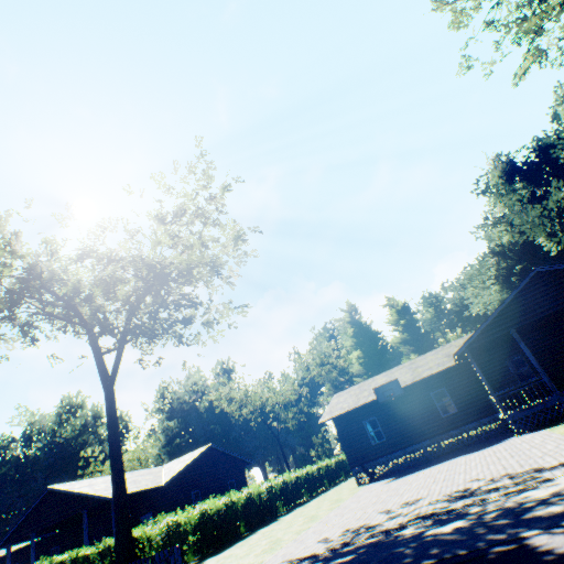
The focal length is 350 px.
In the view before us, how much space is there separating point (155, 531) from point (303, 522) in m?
7.33

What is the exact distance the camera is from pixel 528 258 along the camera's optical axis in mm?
33978

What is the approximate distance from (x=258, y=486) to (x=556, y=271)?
24.1 m

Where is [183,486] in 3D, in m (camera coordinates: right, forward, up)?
(-7.55, 27.22, -15.59)

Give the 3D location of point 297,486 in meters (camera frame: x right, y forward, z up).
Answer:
(1.37, 31.01, -17.75)

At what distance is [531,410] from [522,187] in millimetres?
26865

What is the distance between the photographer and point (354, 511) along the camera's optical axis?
13999mm

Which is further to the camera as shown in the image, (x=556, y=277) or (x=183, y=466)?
(x=183, y=466)

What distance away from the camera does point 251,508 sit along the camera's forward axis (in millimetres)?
24269

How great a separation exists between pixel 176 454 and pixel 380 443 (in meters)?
64.4

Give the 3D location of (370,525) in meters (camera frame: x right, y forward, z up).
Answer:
(2.53, 10.22, -6.97)

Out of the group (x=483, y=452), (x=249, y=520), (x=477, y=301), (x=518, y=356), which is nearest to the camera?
(x=483, y=452)

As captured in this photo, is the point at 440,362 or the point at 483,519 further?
the point at 440,362

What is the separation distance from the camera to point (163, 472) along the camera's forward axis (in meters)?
29.8

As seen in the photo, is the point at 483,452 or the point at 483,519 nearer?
the point at 483,519

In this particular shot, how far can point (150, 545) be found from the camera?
16817 mm

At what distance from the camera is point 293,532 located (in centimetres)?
1481

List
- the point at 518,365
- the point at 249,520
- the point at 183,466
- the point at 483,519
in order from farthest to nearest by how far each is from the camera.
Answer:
the point at 518,365, the point at 183,466, the point at 249,520, the point at 483,519

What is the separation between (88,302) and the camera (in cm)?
2122

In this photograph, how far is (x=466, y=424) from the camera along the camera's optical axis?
22.2m

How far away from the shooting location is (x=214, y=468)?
31082 mm

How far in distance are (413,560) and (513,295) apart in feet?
53.6

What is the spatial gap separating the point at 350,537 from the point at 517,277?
31524 mm
